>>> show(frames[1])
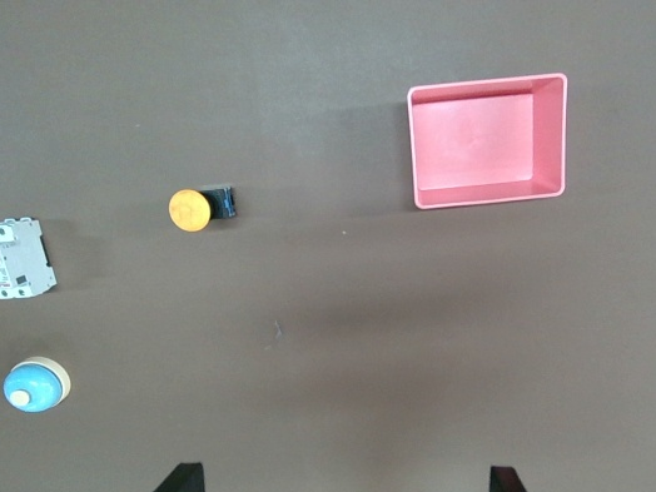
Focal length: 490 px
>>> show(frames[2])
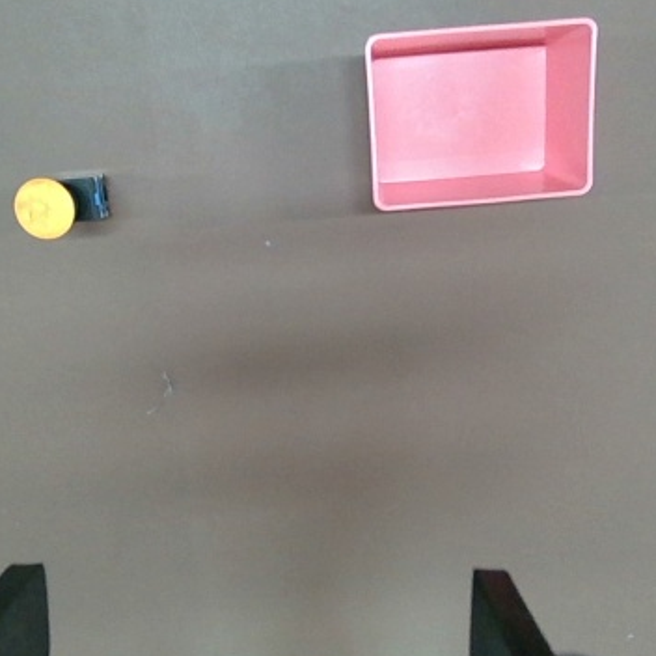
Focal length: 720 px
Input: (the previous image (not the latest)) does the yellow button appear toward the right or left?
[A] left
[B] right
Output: [A] left
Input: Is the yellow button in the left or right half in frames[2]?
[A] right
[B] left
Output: [B] left
